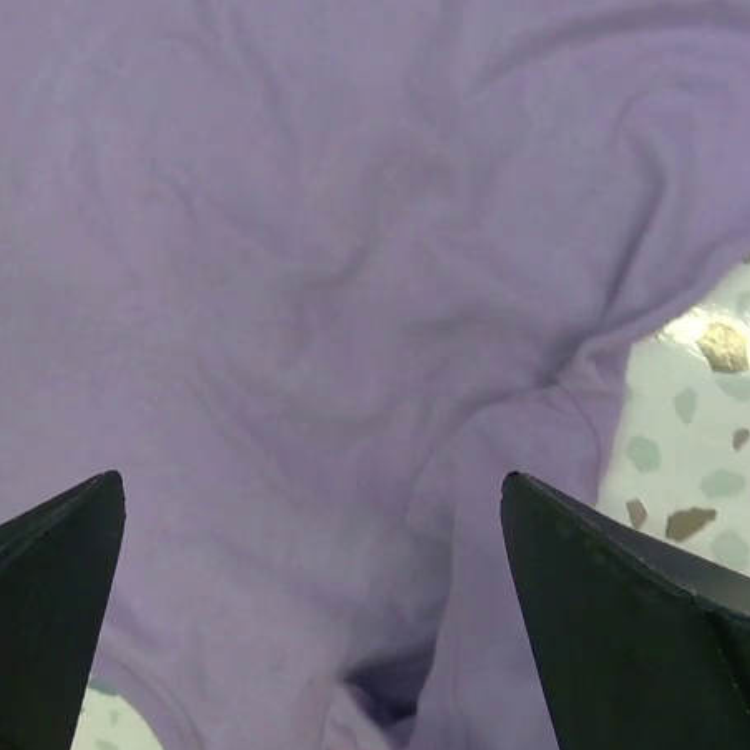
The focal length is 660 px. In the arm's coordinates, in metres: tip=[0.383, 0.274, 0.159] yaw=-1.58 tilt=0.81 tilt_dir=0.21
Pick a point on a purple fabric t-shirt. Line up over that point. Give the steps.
Purple fabric t-shirt: pixel (312, 264)
Going straight down, the gripper lands at: (384, 421)
Gap right in the picture ≈ -0.031 m
Gap up in the picture ≈ 0.067 m
Picture right, in the arm's axes = (cos(yaw), sin(yaw)) = (cos(-1.58), sin(-1.58)) = (-0.009, -1.000)
Picture up, in the arm's axes = (-sin(yaw), cos(yaw)) = (1.000, -0.009)
Move = gap right · picture right + gap up · picture up = -0.031 · (-0.009, -1.000) + 0.067 · (1.000, -0.009) = (0.067, 0.030) m
New position = tip + move = (0.383, 0.274) + (0.067, 0.030) = (0.450, 0.304) m
Distance to move = √(0.067² + 0.030²) = 0.073 m
Lined up before the move (within 0.02 m)? 0.073 ≥ 0.02, so no
